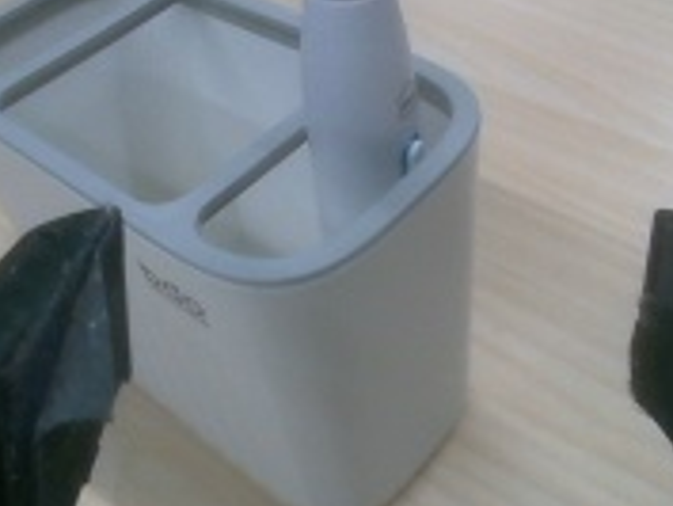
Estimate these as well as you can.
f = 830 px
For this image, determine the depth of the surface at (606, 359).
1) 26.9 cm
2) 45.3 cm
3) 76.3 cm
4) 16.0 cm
1
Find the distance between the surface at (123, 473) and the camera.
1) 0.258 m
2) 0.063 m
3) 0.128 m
1
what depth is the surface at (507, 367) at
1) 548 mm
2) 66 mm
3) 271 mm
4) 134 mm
3
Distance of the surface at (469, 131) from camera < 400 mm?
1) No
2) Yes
2
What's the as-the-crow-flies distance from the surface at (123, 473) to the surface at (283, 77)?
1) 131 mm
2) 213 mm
1
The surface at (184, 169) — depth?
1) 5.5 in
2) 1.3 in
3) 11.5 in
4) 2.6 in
3
